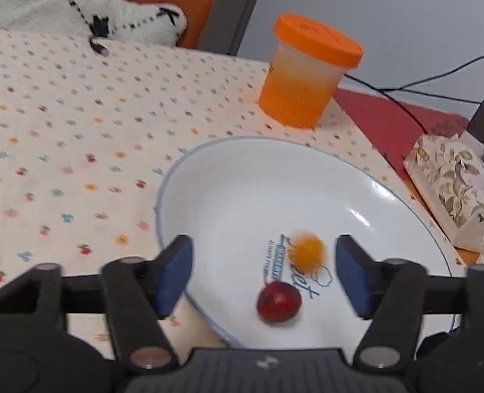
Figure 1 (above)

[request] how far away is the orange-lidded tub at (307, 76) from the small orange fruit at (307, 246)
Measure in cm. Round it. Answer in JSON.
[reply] {"estimate_cm": 21}
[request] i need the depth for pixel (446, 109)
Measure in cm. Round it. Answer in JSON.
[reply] {"estimate_cm": 86}
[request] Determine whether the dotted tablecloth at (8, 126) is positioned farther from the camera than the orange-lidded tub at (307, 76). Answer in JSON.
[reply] {"estimate": false}
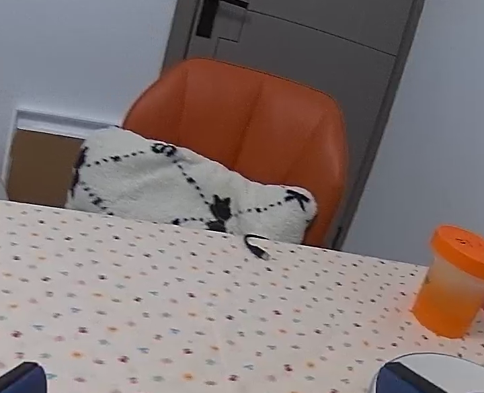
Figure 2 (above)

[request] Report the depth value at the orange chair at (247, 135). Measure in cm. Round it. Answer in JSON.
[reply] {"estimate_cm": 106}
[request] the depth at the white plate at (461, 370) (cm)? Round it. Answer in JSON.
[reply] {"estimate_cm": 41}
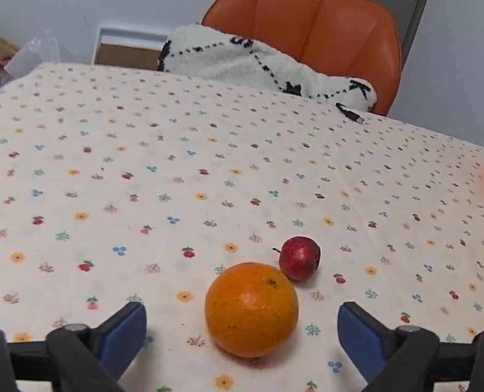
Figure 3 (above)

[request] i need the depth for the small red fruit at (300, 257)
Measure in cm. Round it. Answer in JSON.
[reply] {"estimate_cm": 20}
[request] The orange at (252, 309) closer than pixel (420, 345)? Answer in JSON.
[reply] {"estimate": false}
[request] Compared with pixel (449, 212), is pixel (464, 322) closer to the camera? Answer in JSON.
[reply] {"estimate": true}
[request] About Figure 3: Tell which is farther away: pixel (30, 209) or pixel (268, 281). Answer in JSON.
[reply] {"estimate": "pixel (30, 209)"}
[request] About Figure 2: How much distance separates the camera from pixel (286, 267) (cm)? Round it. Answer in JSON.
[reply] {"estimate_cm": 59}
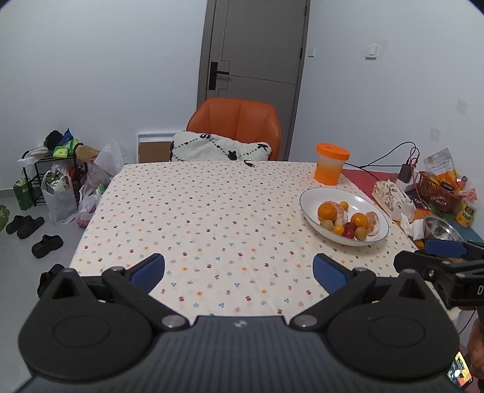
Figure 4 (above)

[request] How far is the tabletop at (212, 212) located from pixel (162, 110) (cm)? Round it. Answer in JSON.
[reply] {"estimate_cm": 149}
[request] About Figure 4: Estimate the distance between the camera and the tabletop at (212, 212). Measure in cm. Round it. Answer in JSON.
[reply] {"estimate_cm": 45}
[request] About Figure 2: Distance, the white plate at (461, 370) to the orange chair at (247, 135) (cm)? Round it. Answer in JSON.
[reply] {"estimate_cm": 74}
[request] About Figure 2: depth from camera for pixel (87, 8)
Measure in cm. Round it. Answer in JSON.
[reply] {"estimate_cm": 156}
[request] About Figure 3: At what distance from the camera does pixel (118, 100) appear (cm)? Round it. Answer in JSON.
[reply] {"estimate_cm": 36}
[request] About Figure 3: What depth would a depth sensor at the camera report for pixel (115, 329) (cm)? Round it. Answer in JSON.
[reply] {"estimate_cm": 11}
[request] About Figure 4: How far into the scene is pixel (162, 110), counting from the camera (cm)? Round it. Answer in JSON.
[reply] {"estimate_cm": 161}
